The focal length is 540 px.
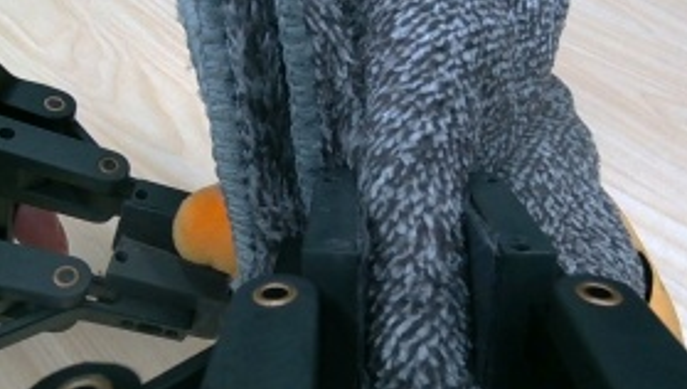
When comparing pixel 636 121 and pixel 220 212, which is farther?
pixel 636 121

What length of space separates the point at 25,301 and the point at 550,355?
107 mm

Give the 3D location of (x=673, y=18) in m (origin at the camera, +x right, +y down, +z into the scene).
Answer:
(0.202, -0.108, 0.316)

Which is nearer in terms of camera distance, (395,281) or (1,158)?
(395,281)

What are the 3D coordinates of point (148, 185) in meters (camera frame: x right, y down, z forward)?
(-0.054, -0.002, 0.149)

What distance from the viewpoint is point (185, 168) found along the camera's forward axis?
0.27m

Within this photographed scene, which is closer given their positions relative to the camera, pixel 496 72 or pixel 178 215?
pixel 496 72

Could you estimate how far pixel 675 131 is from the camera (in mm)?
270

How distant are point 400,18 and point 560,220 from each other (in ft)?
0.16

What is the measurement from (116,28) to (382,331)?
1.013 feet

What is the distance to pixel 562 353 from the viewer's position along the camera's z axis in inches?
2.49

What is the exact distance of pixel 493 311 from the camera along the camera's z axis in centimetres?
7.3

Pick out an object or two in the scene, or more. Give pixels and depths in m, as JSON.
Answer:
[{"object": "grey towel", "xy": [429, 65], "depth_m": 0.085}]

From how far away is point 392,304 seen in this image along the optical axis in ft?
0.26

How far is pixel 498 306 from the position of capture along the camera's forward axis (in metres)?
0.07

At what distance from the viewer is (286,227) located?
3.74 inches

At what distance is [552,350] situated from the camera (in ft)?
0.23

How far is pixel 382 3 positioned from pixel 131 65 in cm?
25.5
